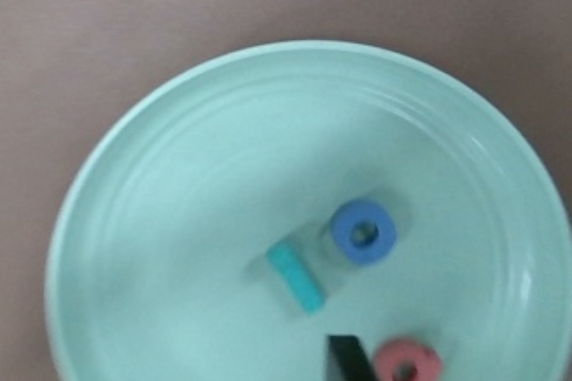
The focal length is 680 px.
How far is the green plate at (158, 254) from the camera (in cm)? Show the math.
Actual size ≈ 19.7 cm
Edge pixels: (47, 334), (565, 213)
Size in the image = √((565 - 47)² + (334 - 213)²) = 532 px
Distance from the camera = focal length × actual size / size in the image = 680 × 19.7 / 532 = 25.2 cm
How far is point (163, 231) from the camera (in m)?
0.27
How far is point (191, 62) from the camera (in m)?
0.27
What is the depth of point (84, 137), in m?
0.28
